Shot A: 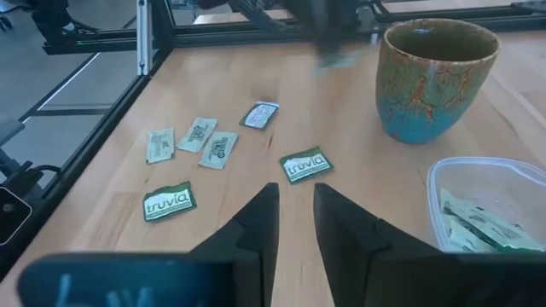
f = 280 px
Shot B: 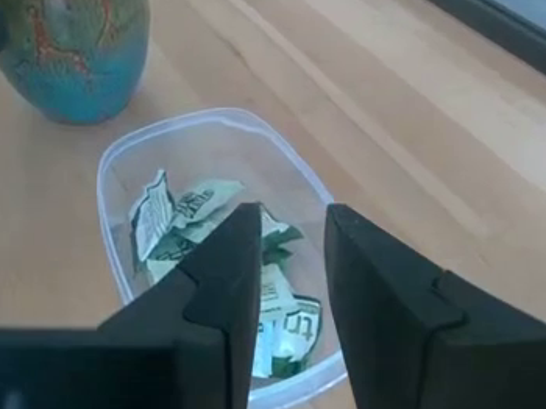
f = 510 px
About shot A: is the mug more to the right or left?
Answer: Right
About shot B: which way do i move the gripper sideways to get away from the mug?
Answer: Right
